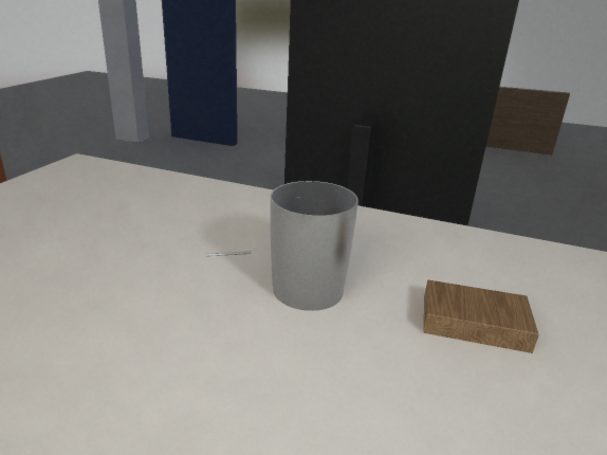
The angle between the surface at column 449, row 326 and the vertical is 0°.
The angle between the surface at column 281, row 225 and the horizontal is 89°.
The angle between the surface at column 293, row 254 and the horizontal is 88°.
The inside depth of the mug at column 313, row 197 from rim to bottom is 3.9 inches.
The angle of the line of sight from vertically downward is 63°.
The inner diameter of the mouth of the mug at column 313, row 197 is 3.2 inches.
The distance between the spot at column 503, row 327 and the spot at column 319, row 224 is 7.3 inches.
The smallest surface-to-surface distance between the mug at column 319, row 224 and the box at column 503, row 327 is 3.1 inches.
